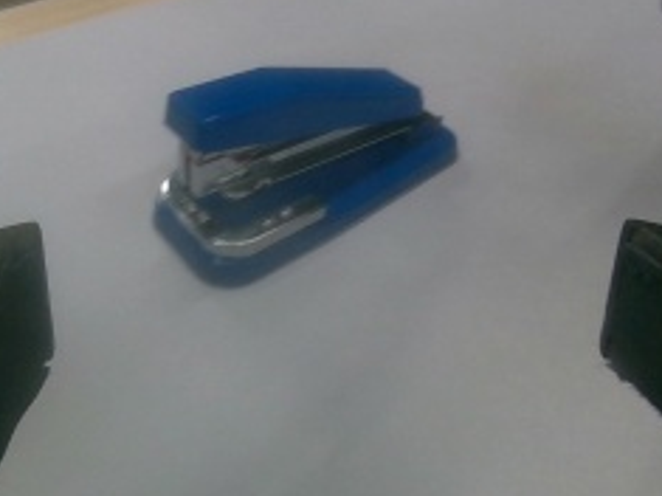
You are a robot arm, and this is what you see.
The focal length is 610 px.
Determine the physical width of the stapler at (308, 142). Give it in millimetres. approximately 68 mm
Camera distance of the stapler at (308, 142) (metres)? approximately 0.236 m
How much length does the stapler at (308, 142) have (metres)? approximately 0.117 m
